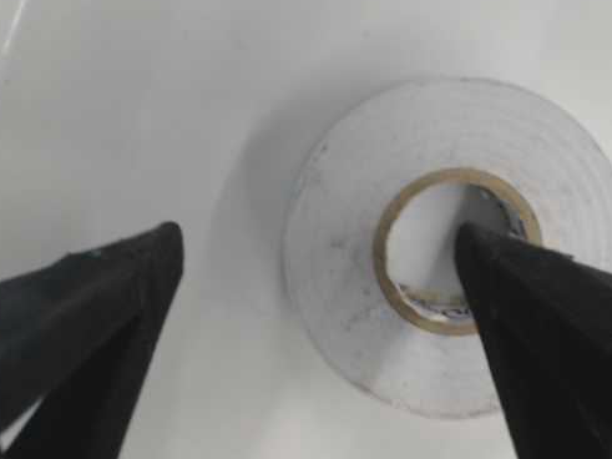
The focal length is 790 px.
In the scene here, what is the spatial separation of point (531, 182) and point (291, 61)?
0.06m

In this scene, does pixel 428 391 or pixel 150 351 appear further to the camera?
pixel 428 391

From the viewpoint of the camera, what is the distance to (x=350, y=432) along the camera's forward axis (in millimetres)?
195

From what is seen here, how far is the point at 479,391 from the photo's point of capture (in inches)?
6.87

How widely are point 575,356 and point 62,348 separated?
0.07 m

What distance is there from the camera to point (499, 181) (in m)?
0.17

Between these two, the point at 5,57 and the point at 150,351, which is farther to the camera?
the point at 5,57

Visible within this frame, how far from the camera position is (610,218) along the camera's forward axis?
16.8cm

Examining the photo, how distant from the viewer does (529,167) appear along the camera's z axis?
16.7 centimetres

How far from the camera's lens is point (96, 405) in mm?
131

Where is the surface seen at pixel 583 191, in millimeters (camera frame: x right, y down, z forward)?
(59, -8, 167)

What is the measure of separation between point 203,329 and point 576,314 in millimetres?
105

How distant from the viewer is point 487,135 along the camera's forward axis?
0.17 meters

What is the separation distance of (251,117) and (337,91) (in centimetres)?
2.1

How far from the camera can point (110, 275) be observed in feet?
0.41

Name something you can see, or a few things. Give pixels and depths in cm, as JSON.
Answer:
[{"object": "white tape", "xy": [339, 245], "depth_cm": 17.0}]

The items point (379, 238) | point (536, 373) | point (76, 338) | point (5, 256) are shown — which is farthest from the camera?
point (5, 256)

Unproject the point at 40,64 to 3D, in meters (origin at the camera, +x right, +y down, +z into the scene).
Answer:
(-0.062, -0.038, 0.184)
